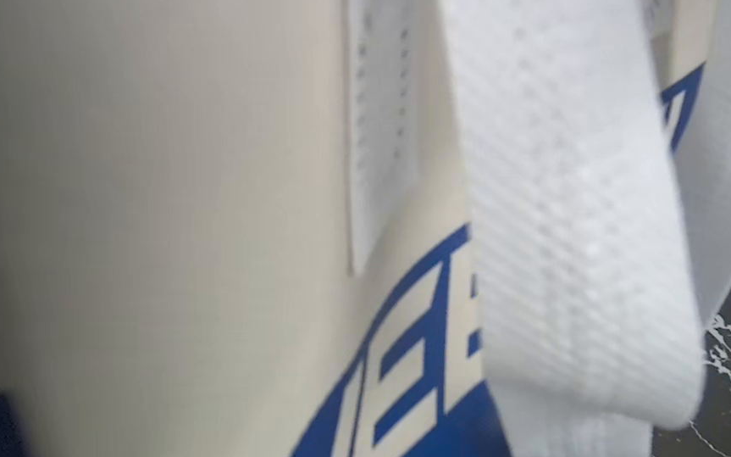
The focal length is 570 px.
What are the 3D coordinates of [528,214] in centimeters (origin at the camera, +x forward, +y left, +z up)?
(5.8, -1.6, 0.1)

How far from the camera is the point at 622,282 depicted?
0.057 metres

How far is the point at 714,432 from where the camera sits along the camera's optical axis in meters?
0.307

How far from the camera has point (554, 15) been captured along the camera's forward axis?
53mm

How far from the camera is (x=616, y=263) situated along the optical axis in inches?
2.25

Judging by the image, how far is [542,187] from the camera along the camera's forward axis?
5.6 centimetres

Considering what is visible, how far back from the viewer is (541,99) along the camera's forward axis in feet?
0.179

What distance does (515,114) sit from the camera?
0.055m

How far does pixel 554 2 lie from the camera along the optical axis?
0.053m

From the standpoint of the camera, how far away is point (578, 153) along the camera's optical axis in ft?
0.182
